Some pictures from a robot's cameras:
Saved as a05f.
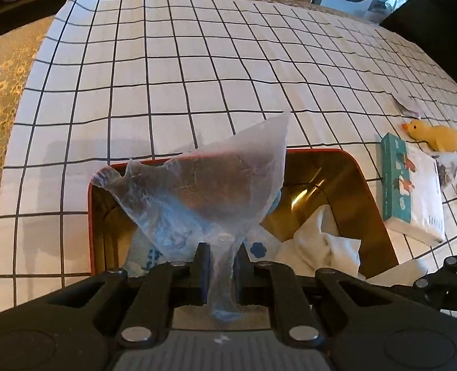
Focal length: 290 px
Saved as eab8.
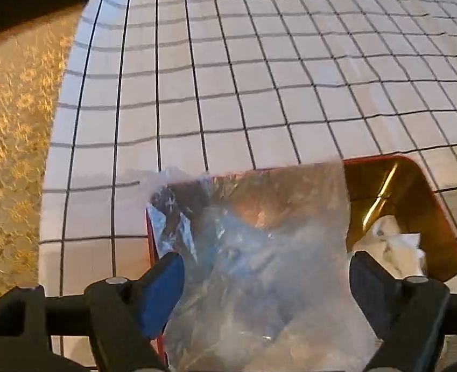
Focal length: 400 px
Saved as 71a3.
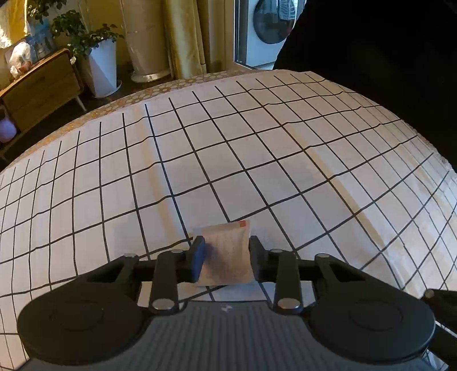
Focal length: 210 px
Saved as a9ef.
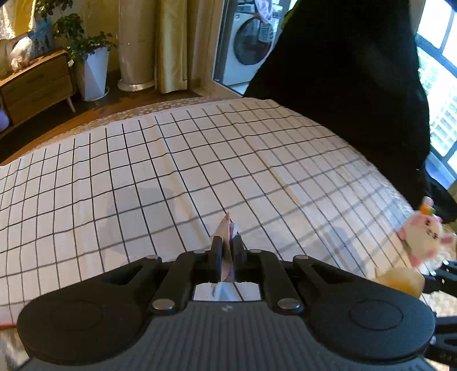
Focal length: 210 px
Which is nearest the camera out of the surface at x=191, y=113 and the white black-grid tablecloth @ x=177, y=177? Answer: the white black-grid tablecloth @ x=177, y=177
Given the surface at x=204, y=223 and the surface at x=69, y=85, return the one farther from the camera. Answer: the surface at x=69, y=85
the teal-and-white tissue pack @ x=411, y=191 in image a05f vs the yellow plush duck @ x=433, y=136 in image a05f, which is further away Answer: the yellow plush duck
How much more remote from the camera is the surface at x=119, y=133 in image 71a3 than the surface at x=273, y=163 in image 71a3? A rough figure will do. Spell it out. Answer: three centimetres
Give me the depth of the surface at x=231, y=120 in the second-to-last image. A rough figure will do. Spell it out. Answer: twenty-six centimetres
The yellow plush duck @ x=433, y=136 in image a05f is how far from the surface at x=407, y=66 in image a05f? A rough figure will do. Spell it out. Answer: twenty-four centimetres
